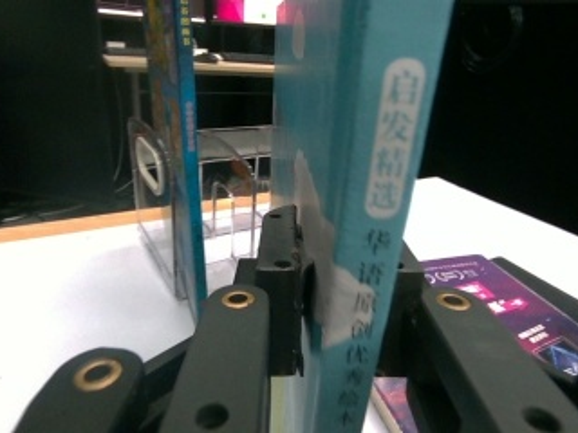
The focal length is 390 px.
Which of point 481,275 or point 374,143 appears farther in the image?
point 481,275

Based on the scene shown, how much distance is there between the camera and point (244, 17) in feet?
5.976

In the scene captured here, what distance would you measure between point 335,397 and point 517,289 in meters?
0.350

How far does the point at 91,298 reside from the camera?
1.186 ft

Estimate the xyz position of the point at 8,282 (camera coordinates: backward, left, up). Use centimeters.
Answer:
(-37.2, 27.1, -6.4)

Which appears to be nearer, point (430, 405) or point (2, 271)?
point (430, 405)

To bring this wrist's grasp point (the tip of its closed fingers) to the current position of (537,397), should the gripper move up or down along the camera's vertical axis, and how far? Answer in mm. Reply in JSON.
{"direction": "down", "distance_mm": 21}

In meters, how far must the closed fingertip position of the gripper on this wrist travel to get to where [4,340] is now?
0.321

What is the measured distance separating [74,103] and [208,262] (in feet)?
4.719

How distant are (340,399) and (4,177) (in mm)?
2133

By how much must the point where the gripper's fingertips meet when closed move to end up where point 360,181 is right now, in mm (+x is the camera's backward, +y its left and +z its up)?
(56, -2, 7)

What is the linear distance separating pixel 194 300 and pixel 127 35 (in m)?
1.761

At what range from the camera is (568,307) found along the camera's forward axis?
1.168ft

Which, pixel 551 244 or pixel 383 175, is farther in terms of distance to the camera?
pixel 551 244

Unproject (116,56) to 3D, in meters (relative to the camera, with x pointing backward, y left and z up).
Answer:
(-1.432, 0.637, 0.590)

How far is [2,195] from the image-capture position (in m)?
1.796

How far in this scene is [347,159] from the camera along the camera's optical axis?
5.4 centimetres

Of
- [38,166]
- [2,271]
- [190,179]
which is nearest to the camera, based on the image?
[190,179]

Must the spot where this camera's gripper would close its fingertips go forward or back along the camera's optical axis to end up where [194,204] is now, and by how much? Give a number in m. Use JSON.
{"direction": "forward", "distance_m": 0.141}

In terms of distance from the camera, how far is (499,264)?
41.4 cm

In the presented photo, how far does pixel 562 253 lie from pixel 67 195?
1.830 meters

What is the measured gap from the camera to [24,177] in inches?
68.35

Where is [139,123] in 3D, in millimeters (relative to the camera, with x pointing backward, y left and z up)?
(-373, 143, 89)

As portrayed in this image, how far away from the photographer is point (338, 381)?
0.073 metres

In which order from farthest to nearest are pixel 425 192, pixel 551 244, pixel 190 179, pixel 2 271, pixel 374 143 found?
pixel 425 192 → pixel 551 244 → pixel 2 271 → pixel 190 179 → pixel 374 143

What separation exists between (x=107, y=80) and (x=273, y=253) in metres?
1.685

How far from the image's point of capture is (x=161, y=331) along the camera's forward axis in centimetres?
33.2
